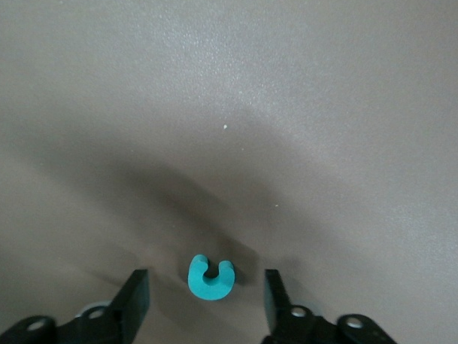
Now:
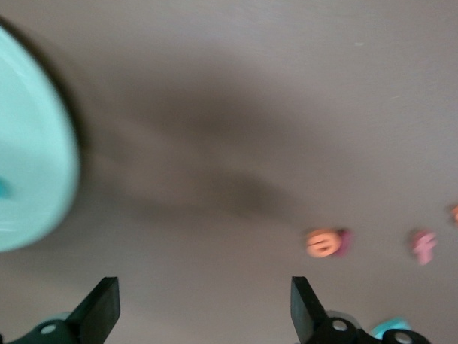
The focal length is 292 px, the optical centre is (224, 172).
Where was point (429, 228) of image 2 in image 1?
out of view
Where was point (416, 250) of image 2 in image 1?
out of view
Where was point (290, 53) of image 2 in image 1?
[128, 124]
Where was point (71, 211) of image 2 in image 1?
out of view
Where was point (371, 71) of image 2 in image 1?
[240, 167]
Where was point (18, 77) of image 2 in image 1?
out of view
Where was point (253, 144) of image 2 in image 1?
[71, 243]
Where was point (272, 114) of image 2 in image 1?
[100, 204]
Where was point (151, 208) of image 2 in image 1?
out of view
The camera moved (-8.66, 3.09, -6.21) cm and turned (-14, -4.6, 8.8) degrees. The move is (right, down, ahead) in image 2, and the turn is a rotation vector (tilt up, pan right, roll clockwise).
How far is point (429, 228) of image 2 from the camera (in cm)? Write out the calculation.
Same point in image 1: out of view, so can't triangulate
Estimated depth ≈ 25.8 cm
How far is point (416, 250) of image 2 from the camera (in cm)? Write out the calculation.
Same point in image 1: out of view, so can't triangulate
Estimated depth ≈ 26.0 cm
